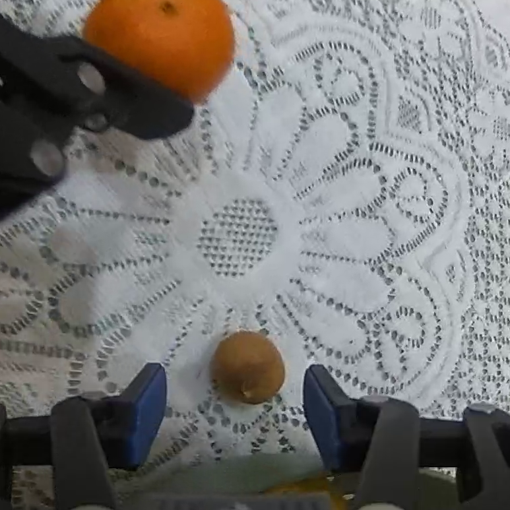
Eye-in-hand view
The brown kiwi near <249, 366> is approximately 3.0cm in width.
The camera sees the brown kiwi near <249, 366> at a depth of 18.0cm.
